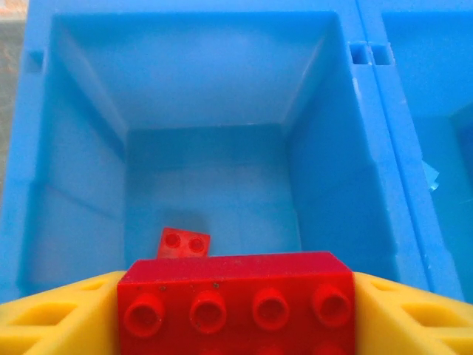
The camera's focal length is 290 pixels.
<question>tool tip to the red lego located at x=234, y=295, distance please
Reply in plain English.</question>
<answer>The distance from the fingertips to the red lego located at x=234, y=295 is 20 mm.</answer>
